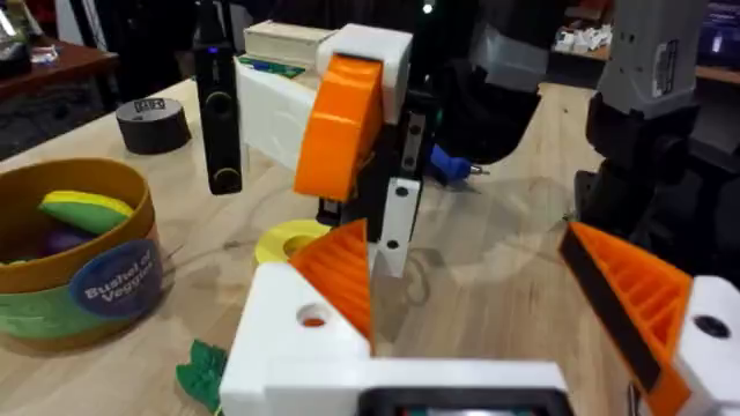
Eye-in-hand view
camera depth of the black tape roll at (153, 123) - 550 millimeters.
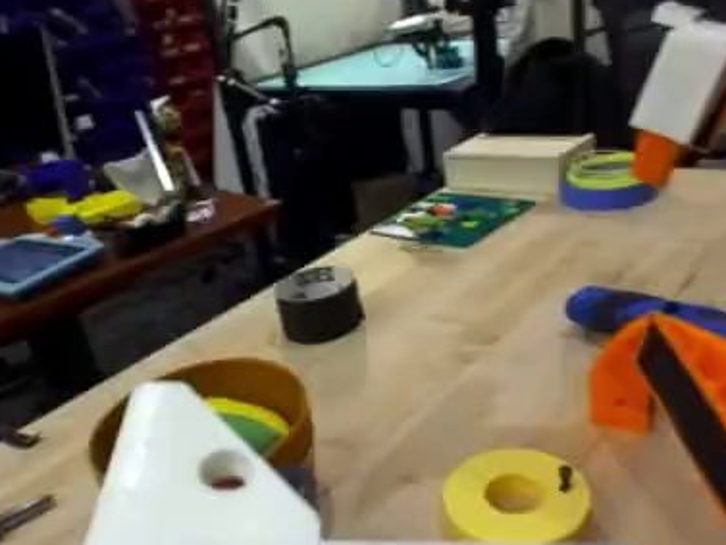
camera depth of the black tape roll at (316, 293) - 699 millimeters.
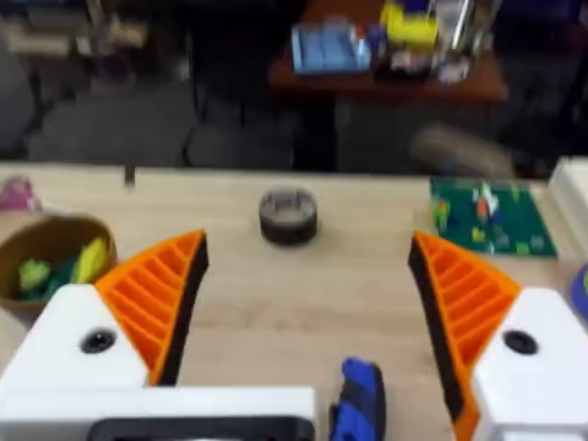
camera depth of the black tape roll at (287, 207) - 657 millimeters.
